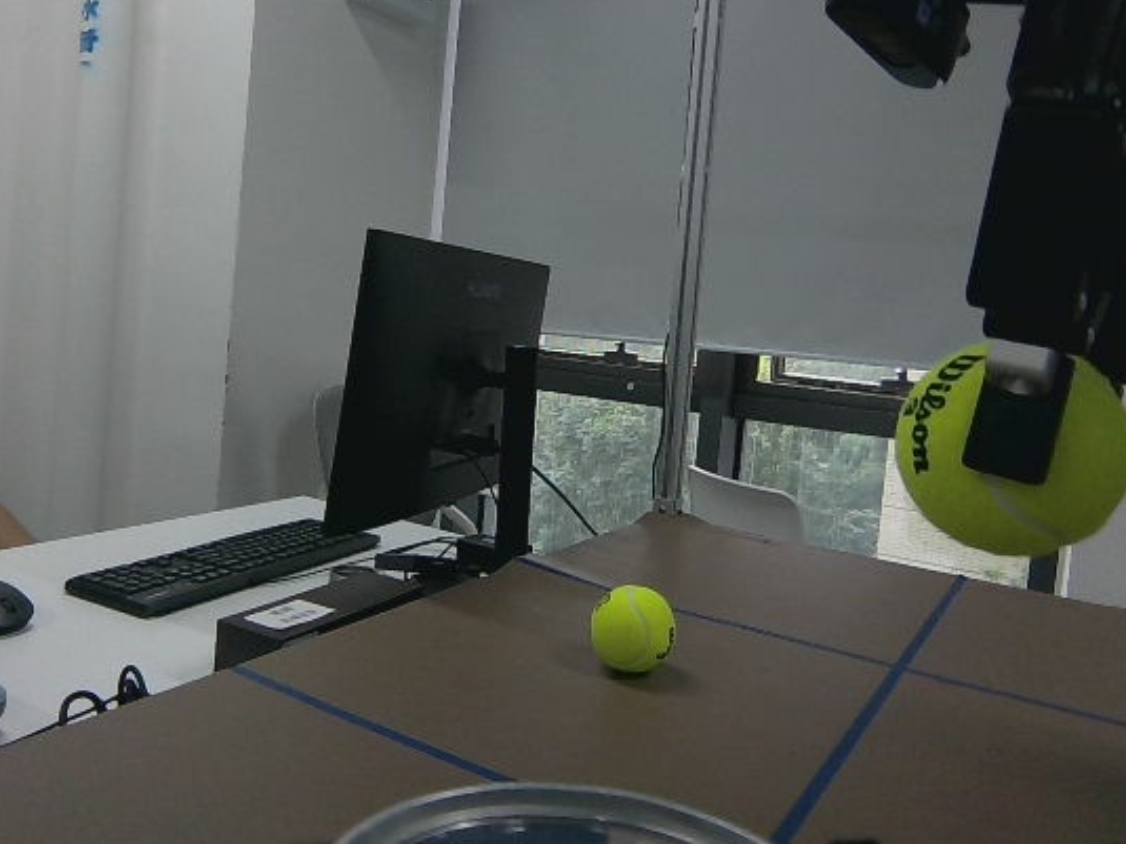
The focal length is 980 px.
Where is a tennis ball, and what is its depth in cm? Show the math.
Position in the image: (630, 621)
Edges: (633, 586), (633, 672)
Size in pixels = 672 - 586 = 86 px
Real size ~ 6.6 cm
Distance from the camera = focal length * real size / size in pixels = 980 * 6.6 / 86 = 75.2 cm
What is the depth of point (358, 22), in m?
2.502
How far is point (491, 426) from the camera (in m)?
1.283
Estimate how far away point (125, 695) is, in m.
0.735
